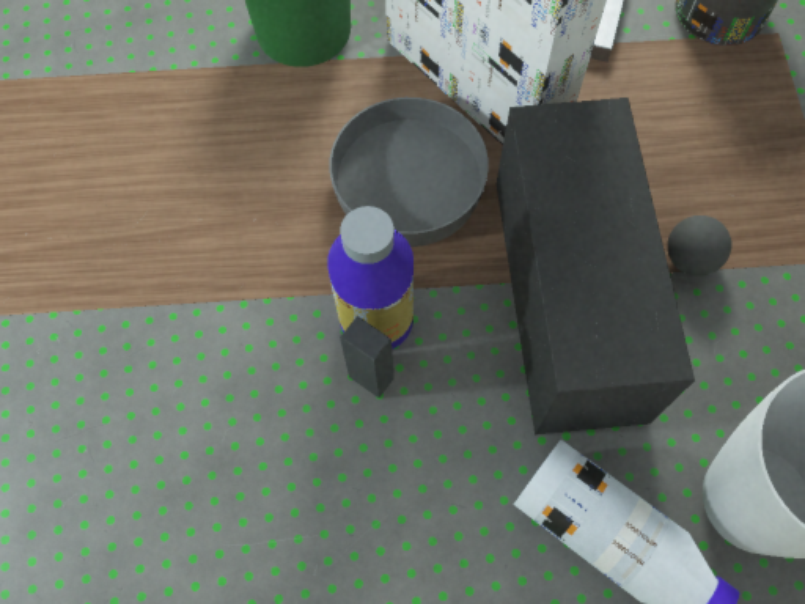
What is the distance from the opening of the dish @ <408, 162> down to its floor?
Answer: 2.3 cm
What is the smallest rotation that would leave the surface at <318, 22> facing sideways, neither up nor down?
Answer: 2 degrees
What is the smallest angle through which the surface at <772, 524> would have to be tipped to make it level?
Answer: 86 degrees
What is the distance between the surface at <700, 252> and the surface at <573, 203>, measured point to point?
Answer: 11.5 cm
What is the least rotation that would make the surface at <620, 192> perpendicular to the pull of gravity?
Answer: 0 degrees
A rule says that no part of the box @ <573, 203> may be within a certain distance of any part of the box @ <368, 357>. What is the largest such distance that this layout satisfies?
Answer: 9.0 cm
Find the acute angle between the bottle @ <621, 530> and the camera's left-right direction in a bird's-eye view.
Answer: 38 degrees
